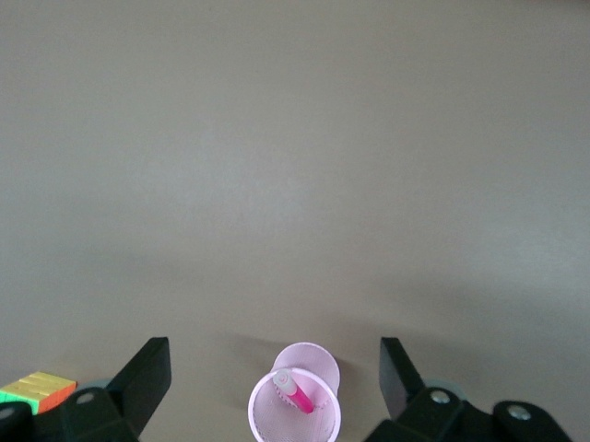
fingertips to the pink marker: 7 inches
